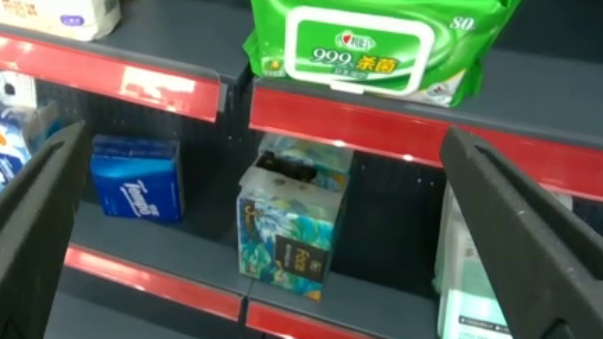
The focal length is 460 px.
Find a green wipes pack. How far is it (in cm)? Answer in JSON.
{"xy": [372, 27], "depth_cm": 35.4}
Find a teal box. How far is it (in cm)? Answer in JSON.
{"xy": [288, 209], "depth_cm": 58.6}
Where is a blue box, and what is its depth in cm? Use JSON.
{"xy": [134, 165], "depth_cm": 72.9}
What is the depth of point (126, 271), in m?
0.751
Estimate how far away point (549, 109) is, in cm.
39.3
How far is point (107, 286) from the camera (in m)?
1.130
